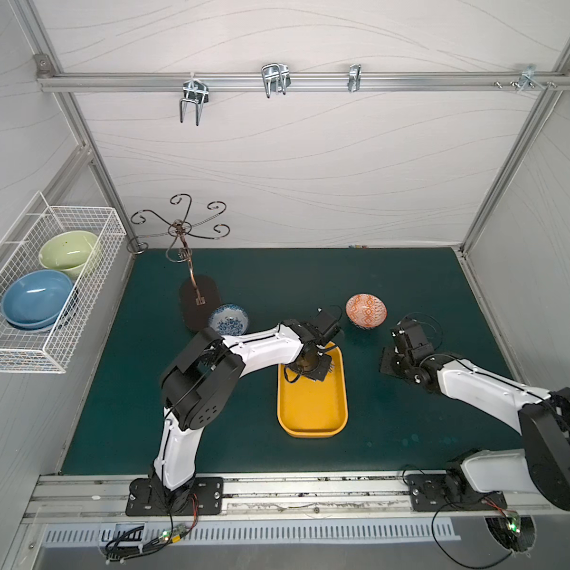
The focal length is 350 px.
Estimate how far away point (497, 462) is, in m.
0.569
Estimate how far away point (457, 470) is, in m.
0.669
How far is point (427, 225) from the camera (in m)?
1.200
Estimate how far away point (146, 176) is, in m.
1.051
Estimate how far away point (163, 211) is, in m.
0.866
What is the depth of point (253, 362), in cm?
55.1
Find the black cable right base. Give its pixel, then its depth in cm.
(439, 504), 74.0 cm
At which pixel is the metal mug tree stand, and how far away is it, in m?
(181, 230), 0.839 m
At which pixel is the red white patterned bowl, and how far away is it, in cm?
(366, 310), 105.8 cm
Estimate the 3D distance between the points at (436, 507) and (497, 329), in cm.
58.3
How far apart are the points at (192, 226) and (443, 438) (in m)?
0.794
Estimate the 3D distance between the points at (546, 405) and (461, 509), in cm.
39.7
